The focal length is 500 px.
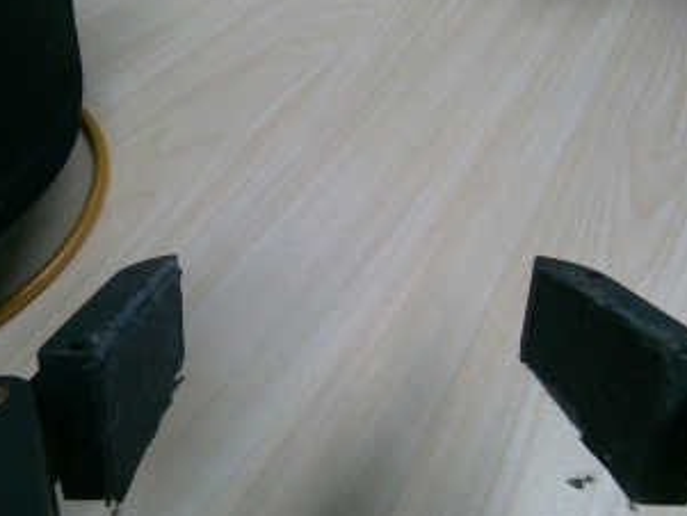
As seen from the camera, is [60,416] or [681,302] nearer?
[60,416]

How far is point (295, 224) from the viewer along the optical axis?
7.43 inches

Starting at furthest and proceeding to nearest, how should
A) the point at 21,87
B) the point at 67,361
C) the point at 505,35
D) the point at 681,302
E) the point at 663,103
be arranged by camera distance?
the point at 505,35 > the point at 663,103 > the point at 681,302 > the point at 21,87 > the point at 67,361

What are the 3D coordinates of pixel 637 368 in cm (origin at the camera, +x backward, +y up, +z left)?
(-7.2, -1.6, -4.1)

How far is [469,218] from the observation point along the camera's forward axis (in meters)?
0.196

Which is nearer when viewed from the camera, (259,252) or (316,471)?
(316,471)

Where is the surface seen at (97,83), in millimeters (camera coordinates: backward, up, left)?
(-233, 85, 120)

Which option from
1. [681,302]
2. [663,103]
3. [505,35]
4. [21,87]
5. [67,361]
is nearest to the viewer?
[67,361]

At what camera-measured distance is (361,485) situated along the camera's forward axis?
0.448 feet

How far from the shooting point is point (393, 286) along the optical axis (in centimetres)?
17.6

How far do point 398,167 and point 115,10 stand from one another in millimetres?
194

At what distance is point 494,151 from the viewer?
0.723 ft

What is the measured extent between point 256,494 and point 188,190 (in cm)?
11.7

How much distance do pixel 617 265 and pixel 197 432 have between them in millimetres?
157

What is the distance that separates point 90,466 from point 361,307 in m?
0.111

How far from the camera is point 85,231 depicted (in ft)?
0.583

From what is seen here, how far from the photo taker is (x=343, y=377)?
154 millimetres

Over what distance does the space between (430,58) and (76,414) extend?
245 mm

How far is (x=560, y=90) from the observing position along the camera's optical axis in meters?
0.250

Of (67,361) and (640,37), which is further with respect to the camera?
(640,37)

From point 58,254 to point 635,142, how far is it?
244mm

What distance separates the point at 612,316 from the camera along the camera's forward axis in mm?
77

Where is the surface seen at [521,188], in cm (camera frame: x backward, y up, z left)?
(-20.8, 2.9, -7.3)
